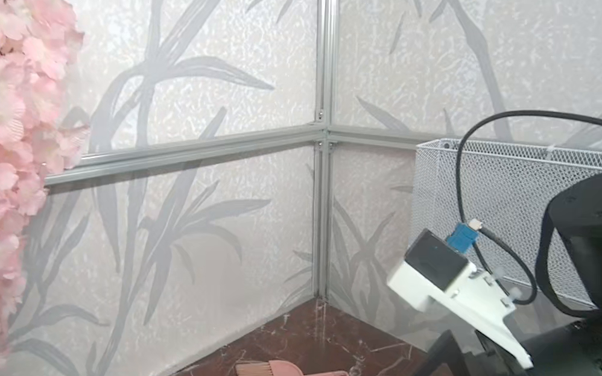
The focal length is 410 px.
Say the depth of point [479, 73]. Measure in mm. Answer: approximately 763 mm
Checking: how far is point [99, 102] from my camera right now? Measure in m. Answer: approximately 0.594 m
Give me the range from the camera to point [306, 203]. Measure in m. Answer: approximately 1.003 m
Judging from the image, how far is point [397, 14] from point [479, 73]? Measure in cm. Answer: approximately 19.5 cm
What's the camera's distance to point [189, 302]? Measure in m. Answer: approximately 0.776 m
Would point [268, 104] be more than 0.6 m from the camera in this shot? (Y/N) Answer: Y
